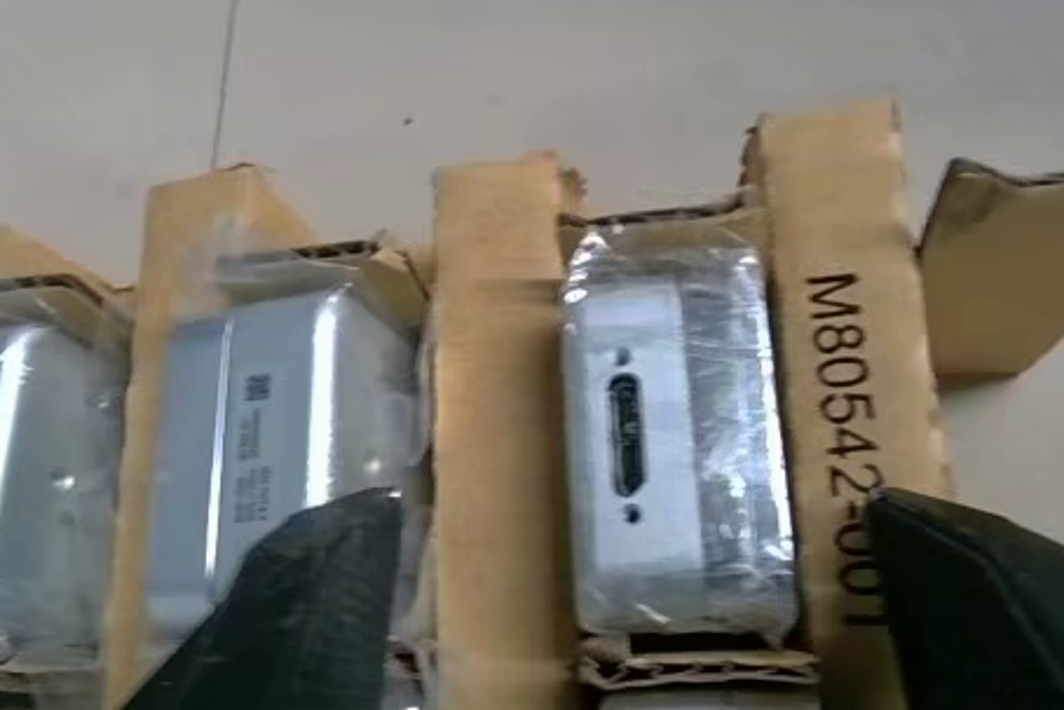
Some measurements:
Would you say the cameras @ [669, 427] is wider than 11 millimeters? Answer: yes
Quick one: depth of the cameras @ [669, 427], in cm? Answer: 9.9
